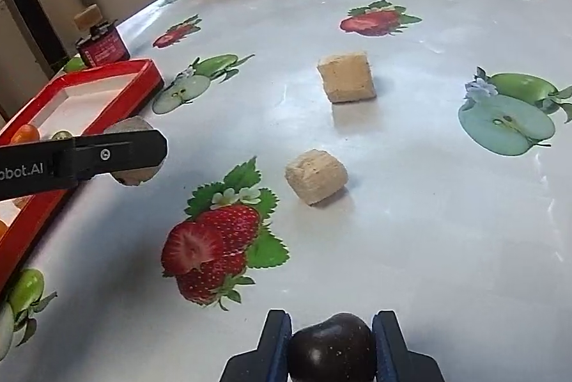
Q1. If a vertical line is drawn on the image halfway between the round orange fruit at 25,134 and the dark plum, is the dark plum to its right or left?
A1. right

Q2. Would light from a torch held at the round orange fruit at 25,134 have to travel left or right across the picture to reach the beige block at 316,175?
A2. right

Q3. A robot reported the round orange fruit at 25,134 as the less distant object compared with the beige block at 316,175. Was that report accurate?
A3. no

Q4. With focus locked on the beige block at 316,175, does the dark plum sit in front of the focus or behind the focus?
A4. in front of the focus

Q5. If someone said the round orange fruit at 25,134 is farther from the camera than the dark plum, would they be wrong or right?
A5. right

